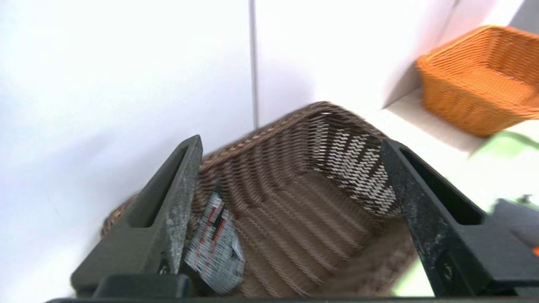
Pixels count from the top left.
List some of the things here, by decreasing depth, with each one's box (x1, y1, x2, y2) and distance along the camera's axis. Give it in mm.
1. orange wicker basket: [417, 26, 539, 137]; 561 mm
2. green sheet: [393, 121, 539, 296]; 415 mm
3. brown wicker basket: [187, 102, 416, 298]; 359 mm
4. dark gray object: [492, 199, 539, 248]; 302 mm

